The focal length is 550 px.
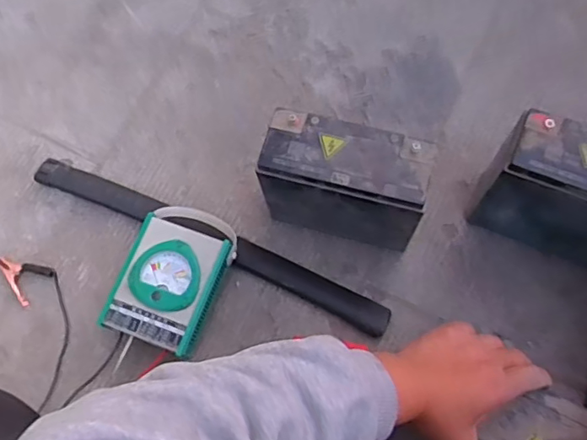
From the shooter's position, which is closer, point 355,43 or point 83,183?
point 83,183

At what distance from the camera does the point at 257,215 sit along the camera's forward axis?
723mm

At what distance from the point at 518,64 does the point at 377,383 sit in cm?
57.1

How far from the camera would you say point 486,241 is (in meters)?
0.703

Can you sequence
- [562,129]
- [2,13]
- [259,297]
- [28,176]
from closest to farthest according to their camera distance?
[562,129] → [259,297] → [28,176] → [2,13]

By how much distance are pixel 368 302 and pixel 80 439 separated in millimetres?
473

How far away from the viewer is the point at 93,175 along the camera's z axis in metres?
0.739

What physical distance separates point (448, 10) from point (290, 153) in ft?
1.363

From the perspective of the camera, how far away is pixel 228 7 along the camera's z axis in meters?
0.830

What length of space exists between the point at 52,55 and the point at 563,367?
808 mm

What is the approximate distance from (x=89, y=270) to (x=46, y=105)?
261 mm

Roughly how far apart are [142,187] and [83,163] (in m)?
0.090

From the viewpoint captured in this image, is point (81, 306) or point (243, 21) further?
point (243, 21)

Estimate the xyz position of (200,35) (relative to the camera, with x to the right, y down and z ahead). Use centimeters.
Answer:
(-13.6, -26.9, 81.7)

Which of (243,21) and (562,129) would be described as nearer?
(562,129)

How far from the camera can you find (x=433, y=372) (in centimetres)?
42.8

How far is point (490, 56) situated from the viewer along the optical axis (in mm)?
770

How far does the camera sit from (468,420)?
0.438 meters

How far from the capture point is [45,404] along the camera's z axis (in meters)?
0.650

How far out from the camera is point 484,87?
0.753m

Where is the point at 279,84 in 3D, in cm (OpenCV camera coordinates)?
(-2.0, -19.0, 78.5)

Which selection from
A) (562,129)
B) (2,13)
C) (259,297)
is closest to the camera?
(562,129)

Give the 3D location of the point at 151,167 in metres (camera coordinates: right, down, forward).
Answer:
(-0.194, -0.072, 0.759)
